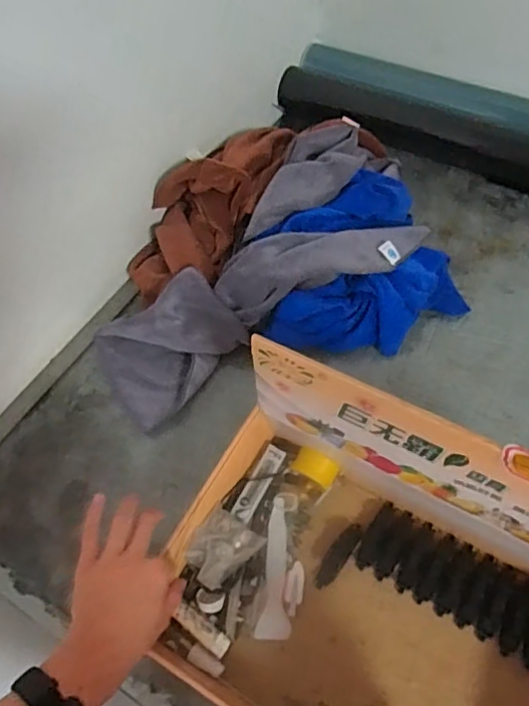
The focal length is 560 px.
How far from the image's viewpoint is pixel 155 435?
0.77m

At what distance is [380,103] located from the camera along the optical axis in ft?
3.66

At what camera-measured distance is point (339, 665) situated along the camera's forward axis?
0.59 metres

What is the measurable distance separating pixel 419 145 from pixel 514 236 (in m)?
0.28

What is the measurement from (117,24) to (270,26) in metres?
0.36

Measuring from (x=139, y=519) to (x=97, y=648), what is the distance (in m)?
0.11

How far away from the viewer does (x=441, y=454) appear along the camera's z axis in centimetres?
50.0

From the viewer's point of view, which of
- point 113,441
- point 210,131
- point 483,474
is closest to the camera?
point 483,474

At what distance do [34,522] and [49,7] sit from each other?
0.64 meters

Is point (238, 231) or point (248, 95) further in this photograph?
point (248, 95)

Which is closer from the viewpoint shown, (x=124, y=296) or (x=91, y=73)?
(x=91, y=73)

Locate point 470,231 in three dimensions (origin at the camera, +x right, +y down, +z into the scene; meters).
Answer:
(0.349, -0.206, 0.944)

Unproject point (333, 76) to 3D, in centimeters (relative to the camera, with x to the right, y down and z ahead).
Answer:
(14.0, -55.9, 113.5)

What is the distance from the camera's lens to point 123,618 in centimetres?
48.7

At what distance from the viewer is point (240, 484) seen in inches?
26.28

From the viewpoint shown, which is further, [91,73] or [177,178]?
[177,178]

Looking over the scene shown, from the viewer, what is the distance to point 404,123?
111.1 cm

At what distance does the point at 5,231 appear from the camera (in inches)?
30.34

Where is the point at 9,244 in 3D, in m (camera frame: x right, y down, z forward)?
(-0.351, -0.149, 0.781)

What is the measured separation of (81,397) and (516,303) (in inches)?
26.07

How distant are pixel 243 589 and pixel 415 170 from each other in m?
0.80

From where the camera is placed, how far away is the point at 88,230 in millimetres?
861

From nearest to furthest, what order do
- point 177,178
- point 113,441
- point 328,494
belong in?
point 328,494 < point 113,441 < point 177,178
